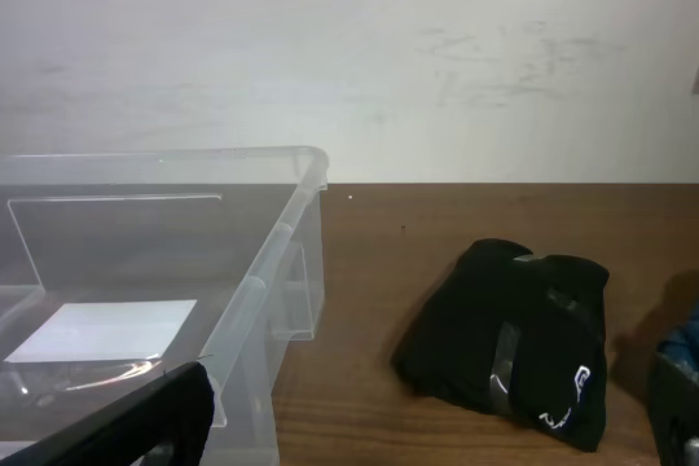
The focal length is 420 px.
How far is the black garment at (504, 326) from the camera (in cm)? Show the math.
Actual span ~ 13.1 cm
Endpoints: (428, 300), (605, 362)
Span in pixels = sqrt((605 - 428)**2 + (362 - 300)**2) = 188 px
Distance = focal length * actual span / span in pixels = 420 * 13.1 / 188 = 29.3 cm
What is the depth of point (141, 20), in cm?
53.9
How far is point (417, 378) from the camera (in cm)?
29.0
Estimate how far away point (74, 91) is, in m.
0.589
